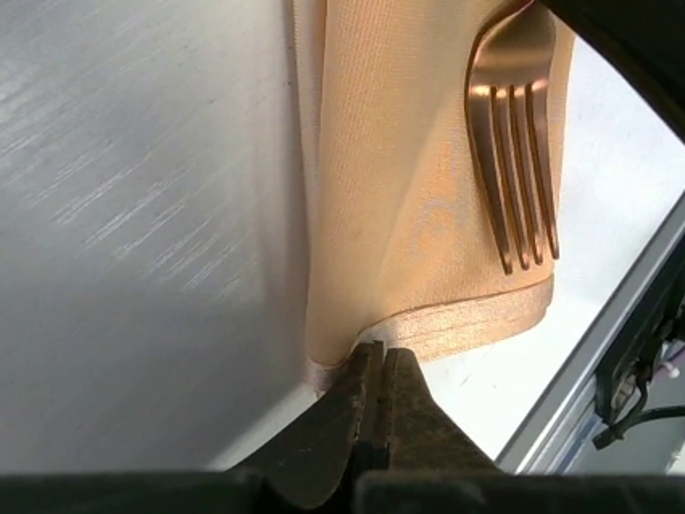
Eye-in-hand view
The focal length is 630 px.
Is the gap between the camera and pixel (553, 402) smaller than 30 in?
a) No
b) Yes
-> b
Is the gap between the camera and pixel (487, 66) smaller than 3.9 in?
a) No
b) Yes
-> a
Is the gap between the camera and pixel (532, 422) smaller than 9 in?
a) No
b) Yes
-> a
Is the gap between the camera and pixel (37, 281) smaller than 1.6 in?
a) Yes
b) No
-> b
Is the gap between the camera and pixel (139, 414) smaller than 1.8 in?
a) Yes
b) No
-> b
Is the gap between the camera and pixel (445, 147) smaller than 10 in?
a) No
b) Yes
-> b
